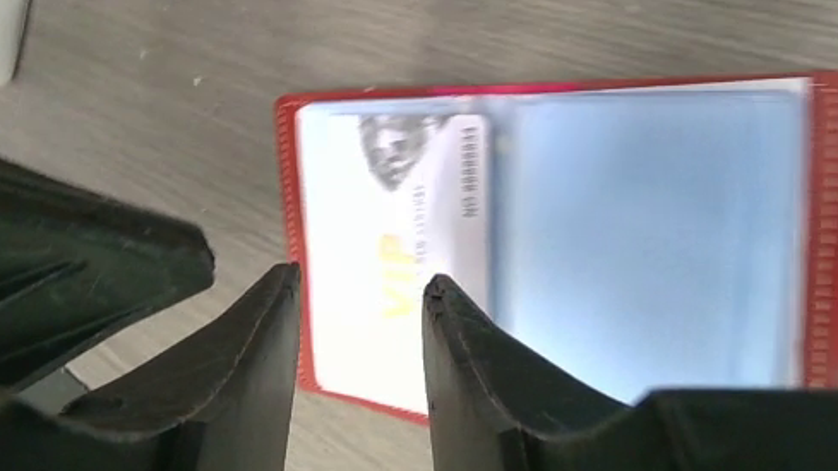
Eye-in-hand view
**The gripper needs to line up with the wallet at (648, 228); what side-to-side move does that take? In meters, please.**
right 0.068

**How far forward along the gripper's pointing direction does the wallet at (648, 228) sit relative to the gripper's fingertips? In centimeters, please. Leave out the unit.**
1.5

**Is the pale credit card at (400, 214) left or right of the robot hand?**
right

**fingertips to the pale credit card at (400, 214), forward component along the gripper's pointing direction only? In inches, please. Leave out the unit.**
1.7

